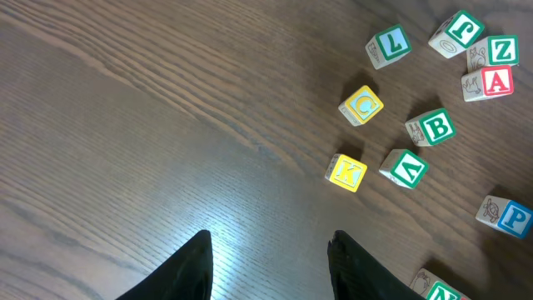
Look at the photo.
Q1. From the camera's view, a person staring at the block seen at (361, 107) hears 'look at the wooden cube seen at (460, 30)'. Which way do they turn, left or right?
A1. right

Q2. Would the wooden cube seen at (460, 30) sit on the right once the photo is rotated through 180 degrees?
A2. no

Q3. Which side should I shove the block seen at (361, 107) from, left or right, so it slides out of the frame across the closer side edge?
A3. left

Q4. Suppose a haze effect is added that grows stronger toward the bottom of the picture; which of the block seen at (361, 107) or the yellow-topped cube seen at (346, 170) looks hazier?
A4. the yellow-topped cube

